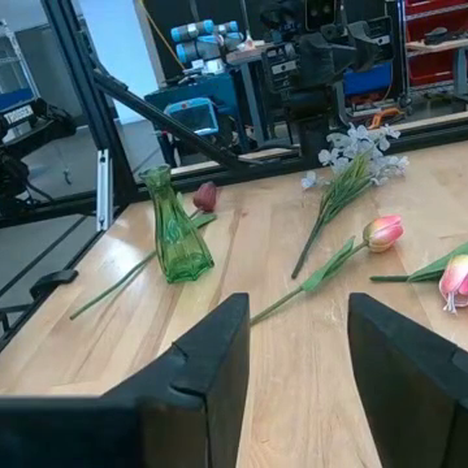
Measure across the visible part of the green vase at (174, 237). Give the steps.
Actual size: about 13.3 cm
Edges: (145, 172), (194, 280)
Size in pixels = sqrt((194 - 145)^2 + (280 - 172)^2) = 119 px
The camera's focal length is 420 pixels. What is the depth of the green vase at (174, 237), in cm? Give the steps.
Distance from the camera = focal length * actual size / size in pixels = 420 * 13.3 / 119 = 46.9 cm
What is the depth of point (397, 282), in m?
0.393
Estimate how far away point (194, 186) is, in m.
0.768
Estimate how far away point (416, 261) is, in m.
0.416
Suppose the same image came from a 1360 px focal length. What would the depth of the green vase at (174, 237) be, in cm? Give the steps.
Distance from the camera = focal length * actual size / size in pixels = 1360 * 13.3 / 119 = 152.0 cm
